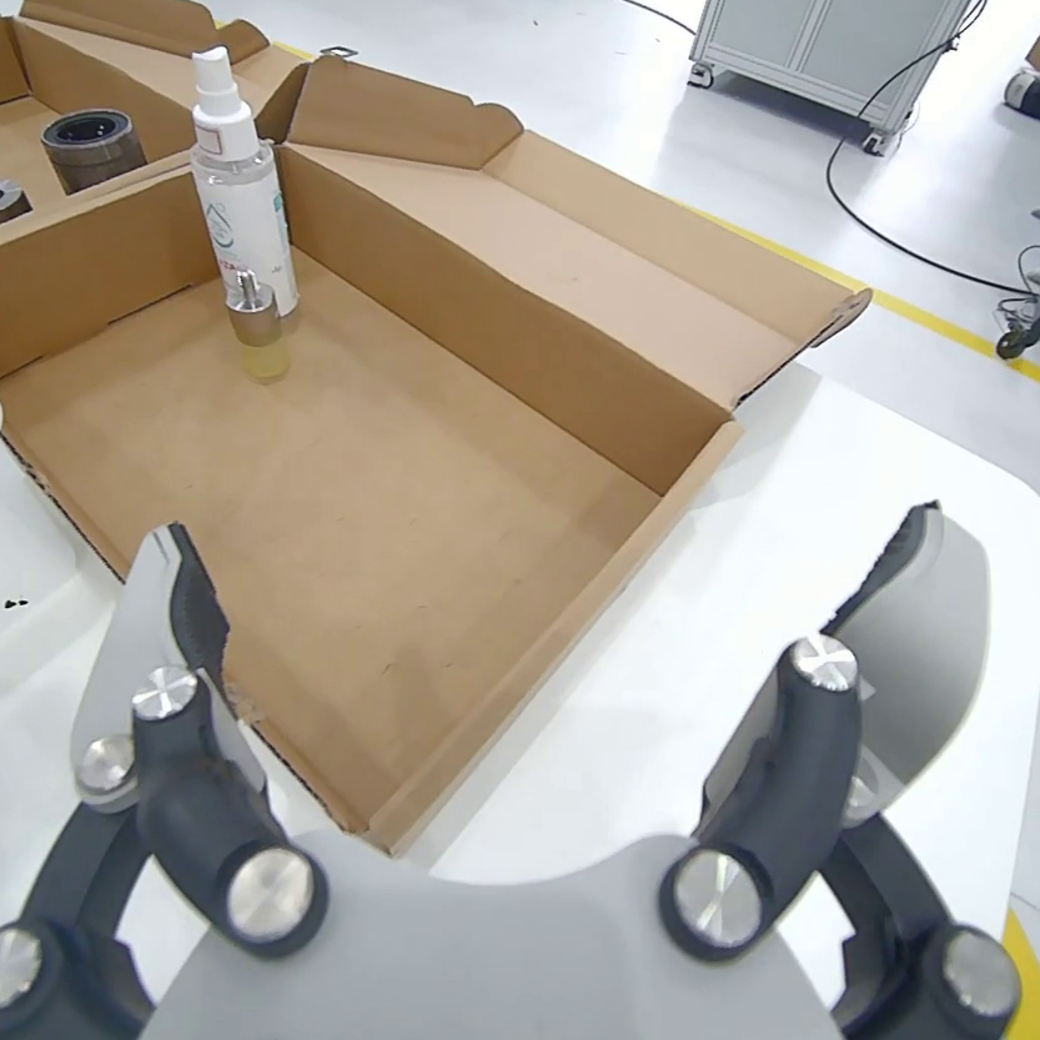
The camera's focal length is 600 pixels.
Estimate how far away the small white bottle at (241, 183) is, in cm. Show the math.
Real size ≈ 3.9 cm
Edges: (197, 191), (276, 177)
Size in the image = √((276 - 197)² + (191 - 177)²) = 80 px
Depth = focal length × real size / size in the image = 600 × 3.9 / 80 = 29.2 cm
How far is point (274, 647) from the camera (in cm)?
24.4
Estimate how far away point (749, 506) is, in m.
0.33
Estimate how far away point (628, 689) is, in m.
0.26
